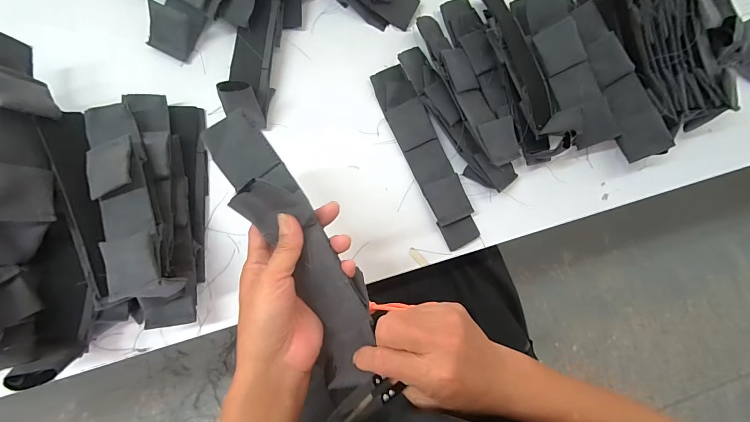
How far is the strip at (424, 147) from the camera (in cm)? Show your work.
Endpoints: (384, 69), (468, 243)
True span: about 22.8 cm
Span in pixels = sqrt((468 - 384)^2 + (243 - 69)^2) = 193 px
Focal length: about 350 px
Distance from the camera = focal length * true span / span in pixels = 350 * 22.8 / 193 = 41.3 cm
